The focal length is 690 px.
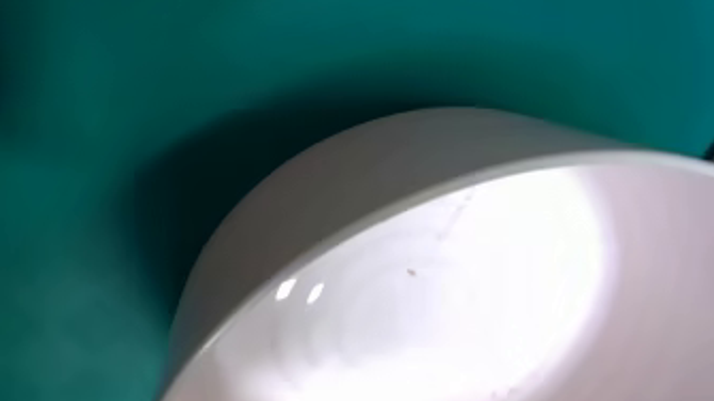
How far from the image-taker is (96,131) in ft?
0.38

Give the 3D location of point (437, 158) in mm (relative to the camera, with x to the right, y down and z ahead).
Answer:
(10, -5, 95)

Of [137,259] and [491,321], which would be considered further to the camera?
[491,321]

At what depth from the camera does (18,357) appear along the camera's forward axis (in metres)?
0.13

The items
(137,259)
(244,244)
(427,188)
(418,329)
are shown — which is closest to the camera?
(427,188)

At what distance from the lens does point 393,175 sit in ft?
0.31

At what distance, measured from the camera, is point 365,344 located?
0.489 feet

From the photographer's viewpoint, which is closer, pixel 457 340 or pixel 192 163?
pixel 192 163

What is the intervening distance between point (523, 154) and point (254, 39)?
53mm

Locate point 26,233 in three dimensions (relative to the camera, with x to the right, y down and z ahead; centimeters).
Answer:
(-6.1, 0.6, 12.2)

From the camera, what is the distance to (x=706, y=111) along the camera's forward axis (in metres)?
0.15

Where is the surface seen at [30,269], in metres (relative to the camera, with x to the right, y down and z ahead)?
(-0.062, 0.013, 0.126)

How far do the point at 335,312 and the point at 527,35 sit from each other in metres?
0.07

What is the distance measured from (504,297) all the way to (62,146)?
0.312ft

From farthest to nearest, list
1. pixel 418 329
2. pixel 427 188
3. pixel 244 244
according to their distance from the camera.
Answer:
1. pixel 418 329
2. pixel 244 244
3. pixel 427 188

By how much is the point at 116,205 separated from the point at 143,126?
0.02 metres

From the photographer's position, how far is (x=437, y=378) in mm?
160

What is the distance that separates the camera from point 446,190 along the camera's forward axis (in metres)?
0.09

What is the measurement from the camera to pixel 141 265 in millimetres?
132

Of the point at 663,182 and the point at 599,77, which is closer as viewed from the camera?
the point at 663,182

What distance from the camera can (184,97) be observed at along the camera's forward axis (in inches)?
4.68

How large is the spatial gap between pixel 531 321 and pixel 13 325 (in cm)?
11.0

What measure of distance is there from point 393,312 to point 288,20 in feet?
0.21
